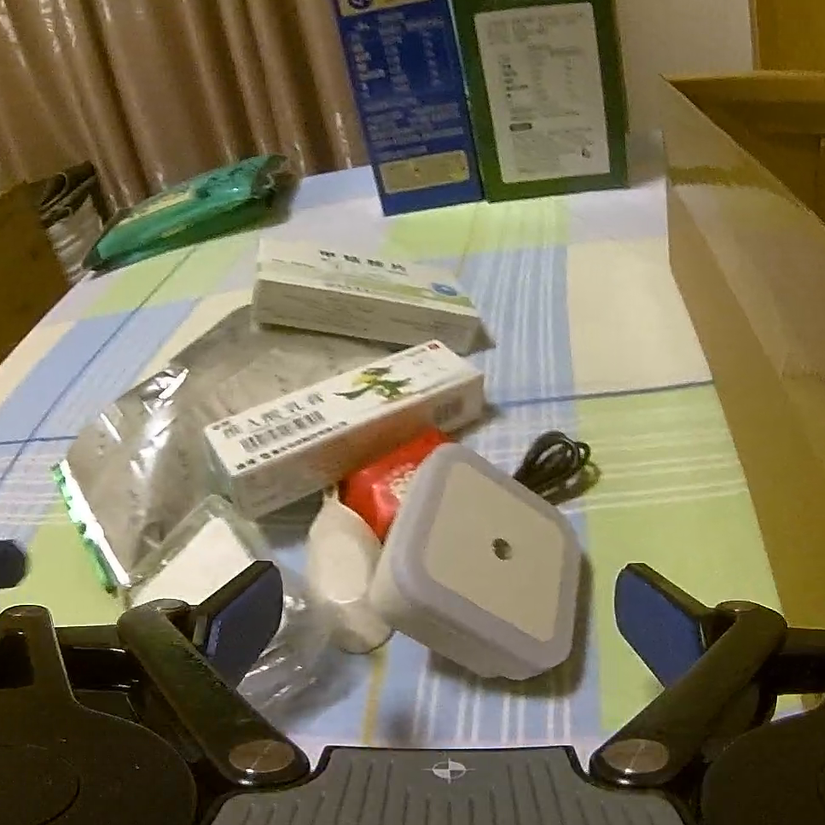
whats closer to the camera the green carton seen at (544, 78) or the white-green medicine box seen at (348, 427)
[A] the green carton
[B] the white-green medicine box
B
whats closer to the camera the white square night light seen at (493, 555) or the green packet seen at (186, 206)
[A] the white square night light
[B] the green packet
A
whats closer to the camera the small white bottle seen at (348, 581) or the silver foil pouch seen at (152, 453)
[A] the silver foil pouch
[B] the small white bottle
B
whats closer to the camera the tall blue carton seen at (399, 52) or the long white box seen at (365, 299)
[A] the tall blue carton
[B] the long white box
B
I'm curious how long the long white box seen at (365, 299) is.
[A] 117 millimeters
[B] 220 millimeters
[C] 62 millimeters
A
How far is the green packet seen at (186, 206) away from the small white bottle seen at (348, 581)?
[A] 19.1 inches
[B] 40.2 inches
A
